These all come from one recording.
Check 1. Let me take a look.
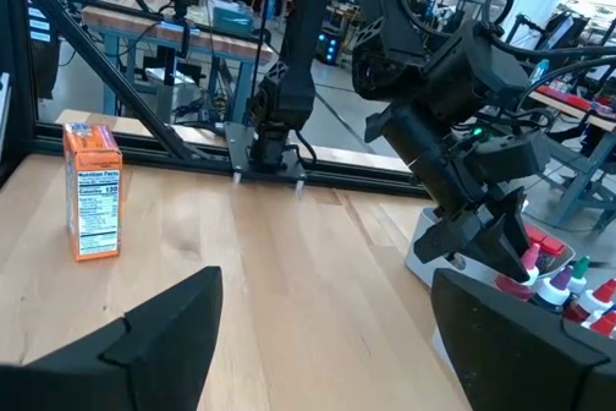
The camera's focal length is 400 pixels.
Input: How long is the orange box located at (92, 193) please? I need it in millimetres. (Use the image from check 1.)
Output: 136 millimeters
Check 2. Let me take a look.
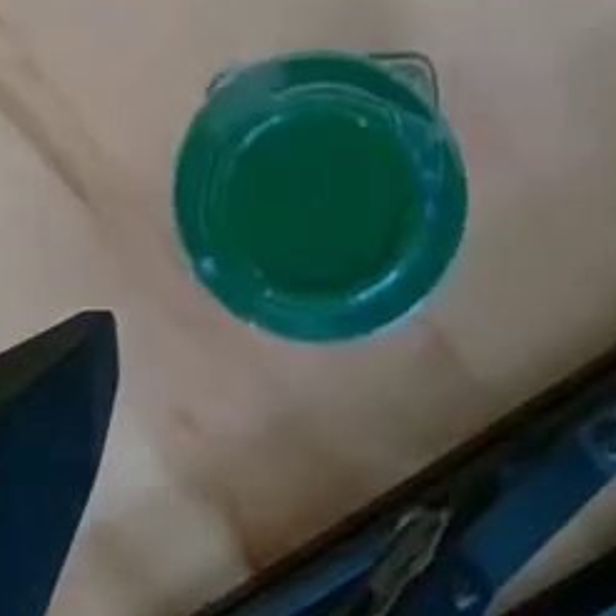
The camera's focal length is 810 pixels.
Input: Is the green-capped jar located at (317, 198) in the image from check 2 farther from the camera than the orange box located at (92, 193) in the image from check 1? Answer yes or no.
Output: no
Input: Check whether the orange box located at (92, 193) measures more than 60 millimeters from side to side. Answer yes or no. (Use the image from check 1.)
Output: no
